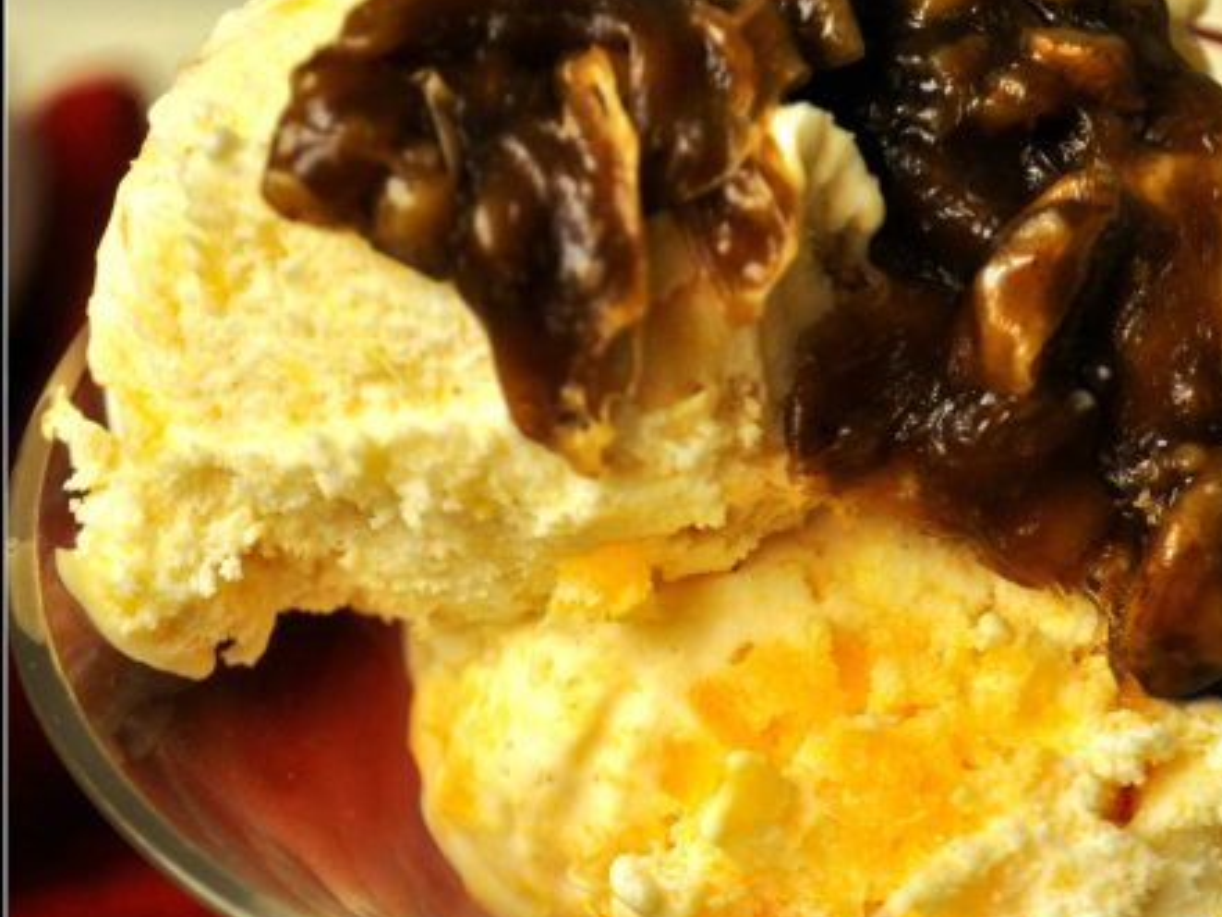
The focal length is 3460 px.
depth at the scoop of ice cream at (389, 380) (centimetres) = 23.8
